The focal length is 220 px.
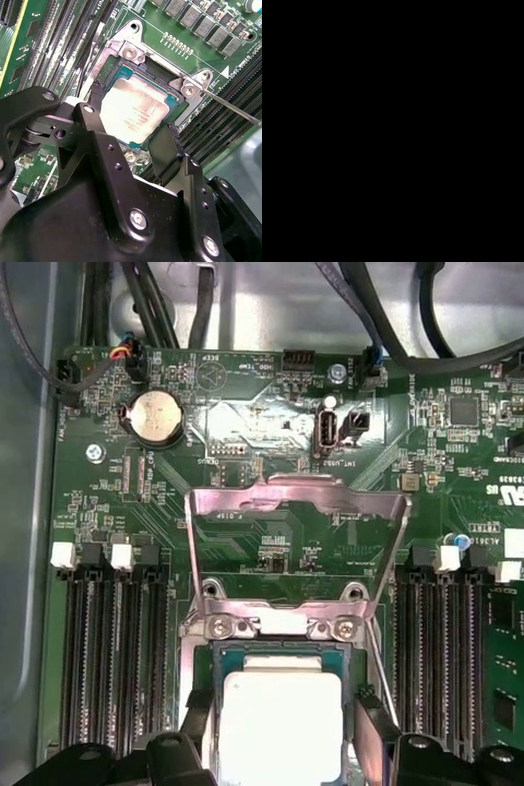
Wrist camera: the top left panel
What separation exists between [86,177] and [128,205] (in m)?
0.020

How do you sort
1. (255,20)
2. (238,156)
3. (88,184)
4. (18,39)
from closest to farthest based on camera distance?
1. (88,184)
2. (18,39)
3. (255,20)
4. (238,156)

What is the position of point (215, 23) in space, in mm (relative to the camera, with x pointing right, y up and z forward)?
(48, 61, 125)

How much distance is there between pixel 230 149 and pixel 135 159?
0.077 m

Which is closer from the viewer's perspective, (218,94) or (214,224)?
(214,224)

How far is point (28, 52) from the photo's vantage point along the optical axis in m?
0.126

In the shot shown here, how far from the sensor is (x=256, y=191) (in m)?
0.151

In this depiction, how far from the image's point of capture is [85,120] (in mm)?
98

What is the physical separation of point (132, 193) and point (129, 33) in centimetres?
9.8

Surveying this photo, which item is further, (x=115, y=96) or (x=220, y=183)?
(x=115, y=96)

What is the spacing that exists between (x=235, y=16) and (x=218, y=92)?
0.153 ft

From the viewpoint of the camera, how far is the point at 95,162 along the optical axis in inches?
3.06

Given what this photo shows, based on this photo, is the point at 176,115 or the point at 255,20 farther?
the point at 176,115

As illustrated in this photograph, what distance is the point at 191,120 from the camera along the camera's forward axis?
0.542 ft

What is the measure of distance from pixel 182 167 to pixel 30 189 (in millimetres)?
164

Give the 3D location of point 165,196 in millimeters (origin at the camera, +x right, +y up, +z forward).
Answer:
(14, -26, 88)

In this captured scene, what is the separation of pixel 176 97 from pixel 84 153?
0.279 feet

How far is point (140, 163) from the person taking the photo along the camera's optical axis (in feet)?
0.612

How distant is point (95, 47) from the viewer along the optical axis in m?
0.133

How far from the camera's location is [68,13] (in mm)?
121

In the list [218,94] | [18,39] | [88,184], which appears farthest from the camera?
[218,94]

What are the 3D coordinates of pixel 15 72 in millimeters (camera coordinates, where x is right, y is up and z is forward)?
(-68, 35, 122)

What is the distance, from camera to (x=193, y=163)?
115 millimetres
